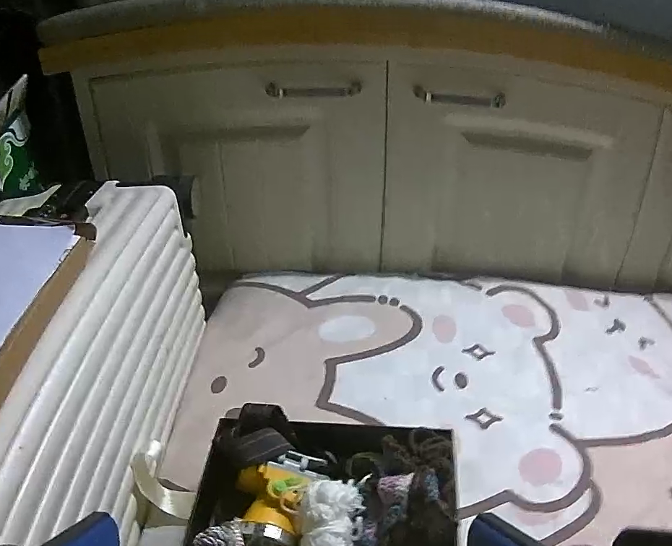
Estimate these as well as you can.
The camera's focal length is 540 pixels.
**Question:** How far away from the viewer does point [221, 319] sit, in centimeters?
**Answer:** 65

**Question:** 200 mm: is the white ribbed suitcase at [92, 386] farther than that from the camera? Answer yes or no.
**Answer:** yes

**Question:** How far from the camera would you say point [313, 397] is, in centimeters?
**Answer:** 54

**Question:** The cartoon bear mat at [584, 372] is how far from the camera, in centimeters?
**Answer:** 57

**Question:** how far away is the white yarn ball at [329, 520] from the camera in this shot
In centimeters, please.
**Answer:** 35

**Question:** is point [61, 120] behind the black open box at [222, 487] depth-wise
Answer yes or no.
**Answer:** yes

